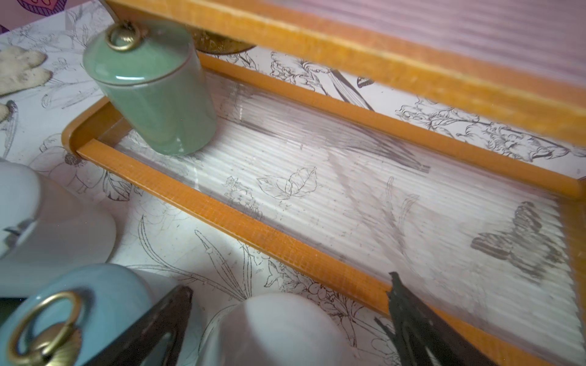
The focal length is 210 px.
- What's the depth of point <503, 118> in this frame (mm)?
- Point <503, 118> sits about 60mm away.
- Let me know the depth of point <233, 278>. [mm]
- Maybe 179mm.
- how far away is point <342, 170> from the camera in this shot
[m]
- 0.23m, roughly.
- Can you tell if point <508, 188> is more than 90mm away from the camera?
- Yep
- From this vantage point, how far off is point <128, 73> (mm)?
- It's 148mm away.
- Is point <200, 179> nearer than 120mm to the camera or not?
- Nope
